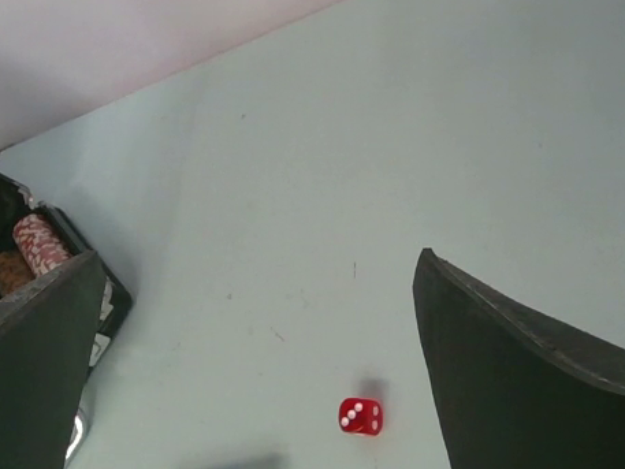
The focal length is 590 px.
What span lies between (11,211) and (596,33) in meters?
0.55

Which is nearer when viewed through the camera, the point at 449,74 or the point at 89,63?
the point at 449,74

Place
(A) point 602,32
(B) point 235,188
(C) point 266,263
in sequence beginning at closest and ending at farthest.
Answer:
(A) point 602,32
(C) point 266,263
(B) point 235,188

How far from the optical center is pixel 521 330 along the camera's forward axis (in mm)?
99

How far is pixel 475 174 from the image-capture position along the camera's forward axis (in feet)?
1.14

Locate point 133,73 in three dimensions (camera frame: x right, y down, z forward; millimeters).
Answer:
(-196, -176, 619)

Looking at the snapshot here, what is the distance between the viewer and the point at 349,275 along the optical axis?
373 mm

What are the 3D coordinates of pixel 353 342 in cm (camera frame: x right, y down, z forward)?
(2.3, 6.3, 35.3)

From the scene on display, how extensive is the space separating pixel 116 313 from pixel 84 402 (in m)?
0.08

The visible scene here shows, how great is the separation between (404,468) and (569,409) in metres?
0.25

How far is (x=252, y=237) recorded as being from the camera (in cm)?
43.7

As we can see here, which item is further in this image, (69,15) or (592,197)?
(69,15)

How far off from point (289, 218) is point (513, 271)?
0.17m

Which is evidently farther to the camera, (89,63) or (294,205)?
(89,63)

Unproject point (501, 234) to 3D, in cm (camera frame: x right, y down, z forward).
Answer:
(10.0, -0.1, 32.5)

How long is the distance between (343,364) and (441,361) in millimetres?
225

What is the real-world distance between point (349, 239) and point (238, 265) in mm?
96

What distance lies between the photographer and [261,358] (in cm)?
39.0

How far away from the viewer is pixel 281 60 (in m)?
0.50

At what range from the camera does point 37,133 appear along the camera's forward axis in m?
0.77

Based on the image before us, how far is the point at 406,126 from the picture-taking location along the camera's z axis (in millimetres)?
391

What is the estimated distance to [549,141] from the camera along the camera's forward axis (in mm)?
329

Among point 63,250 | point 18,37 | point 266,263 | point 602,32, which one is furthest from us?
point 18,37
